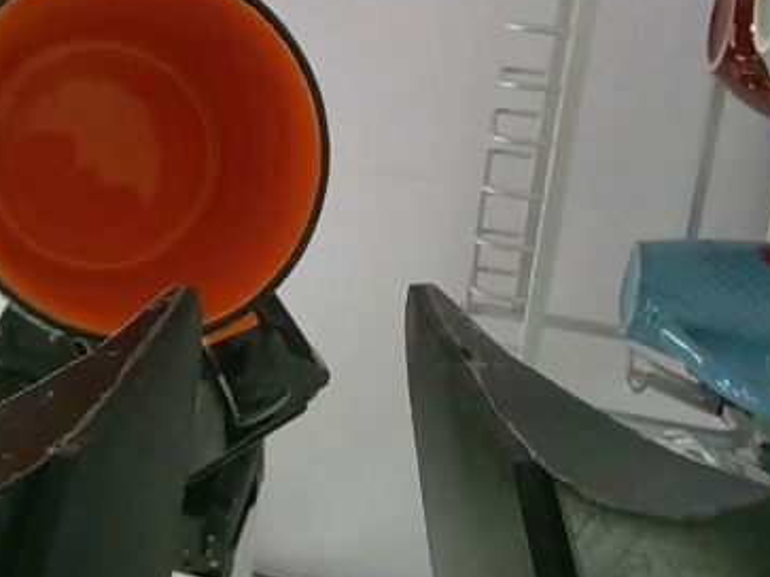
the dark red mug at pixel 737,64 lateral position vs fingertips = 21.7 cm to the right.
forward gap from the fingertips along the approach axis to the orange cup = 8.3 cm.
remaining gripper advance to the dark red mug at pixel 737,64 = 23.9 cm.
